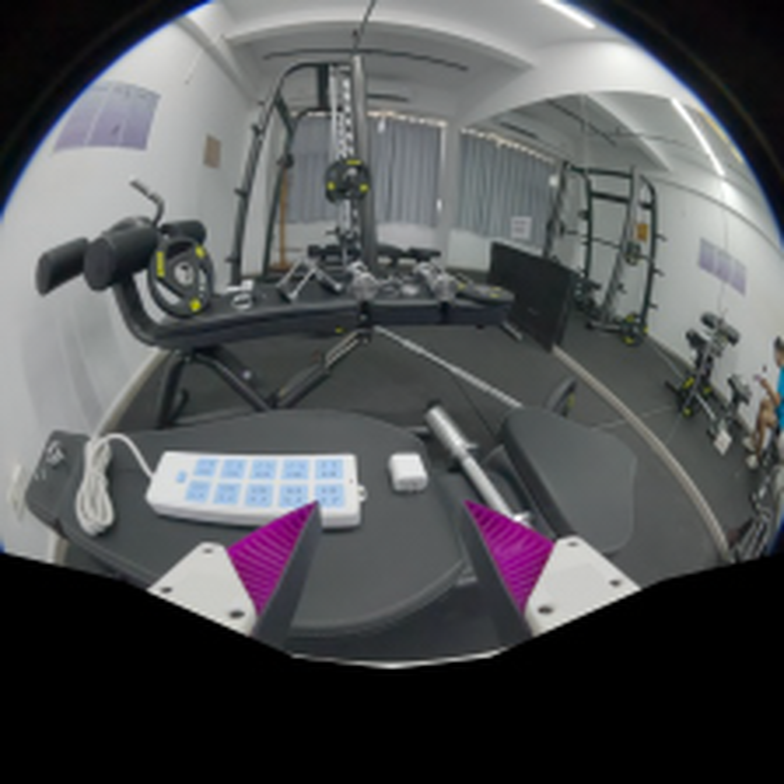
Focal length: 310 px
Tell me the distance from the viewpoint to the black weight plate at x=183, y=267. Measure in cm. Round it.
69 centimeters
